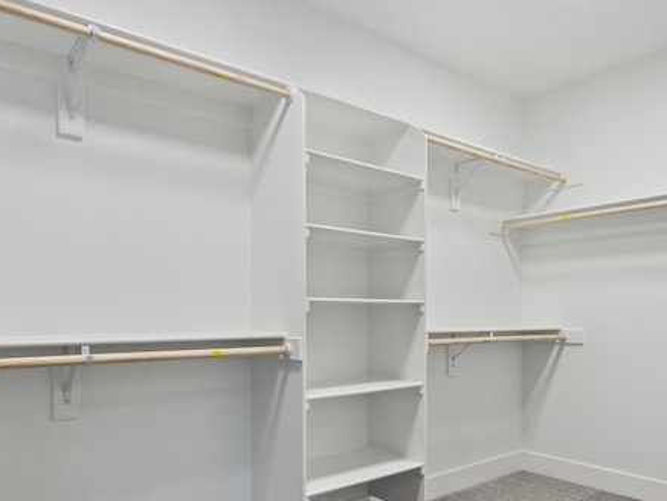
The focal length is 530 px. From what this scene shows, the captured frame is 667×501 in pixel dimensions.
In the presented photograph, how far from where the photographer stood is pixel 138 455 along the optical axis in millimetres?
2005

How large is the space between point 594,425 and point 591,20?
7.87 ft

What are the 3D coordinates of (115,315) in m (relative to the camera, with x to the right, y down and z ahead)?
(-0.86, 0.25, 2.00)

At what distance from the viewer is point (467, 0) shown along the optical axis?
2.87 meters

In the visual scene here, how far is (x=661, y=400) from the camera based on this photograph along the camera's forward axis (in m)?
3.28

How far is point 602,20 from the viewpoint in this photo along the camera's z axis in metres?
3.11

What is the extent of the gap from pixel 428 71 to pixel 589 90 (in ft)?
3.78

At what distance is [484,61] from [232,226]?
2.11m

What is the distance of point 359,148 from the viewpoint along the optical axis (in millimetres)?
2949

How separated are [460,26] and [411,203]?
43.9 inches

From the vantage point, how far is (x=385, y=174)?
2585 mm

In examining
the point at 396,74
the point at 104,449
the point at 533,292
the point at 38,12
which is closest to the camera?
the point at 38,12

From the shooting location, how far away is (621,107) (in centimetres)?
361

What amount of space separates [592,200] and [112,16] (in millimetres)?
3082

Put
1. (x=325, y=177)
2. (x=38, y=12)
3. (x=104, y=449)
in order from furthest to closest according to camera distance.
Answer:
1. (x=325, y=177)
2. (x=104, y=449)
3. (x=38, y=12)

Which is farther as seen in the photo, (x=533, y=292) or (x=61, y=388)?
(x=533, y=292)

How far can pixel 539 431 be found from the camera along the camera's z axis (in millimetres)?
3741

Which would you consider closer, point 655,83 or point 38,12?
point 38,12

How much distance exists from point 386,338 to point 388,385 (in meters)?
0.34

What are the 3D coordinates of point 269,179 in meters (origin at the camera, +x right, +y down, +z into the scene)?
(-0.29, -0.32, 2.37)

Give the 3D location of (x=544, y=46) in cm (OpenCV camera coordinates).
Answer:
(124, -121, 337)

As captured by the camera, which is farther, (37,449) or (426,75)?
(426,75)

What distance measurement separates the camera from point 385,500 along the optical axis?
265cm
